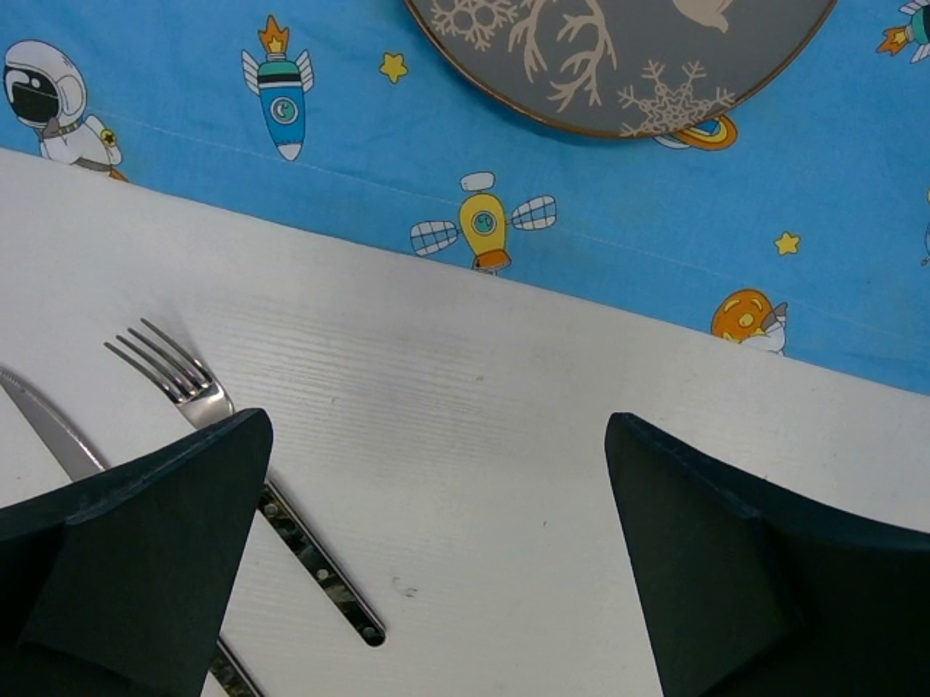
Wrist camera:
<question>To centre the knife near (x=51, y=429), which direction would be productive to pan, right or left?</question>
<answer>left</answer>
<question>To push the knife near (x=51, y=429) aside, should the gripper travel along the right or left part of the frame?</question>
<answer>left</answer>
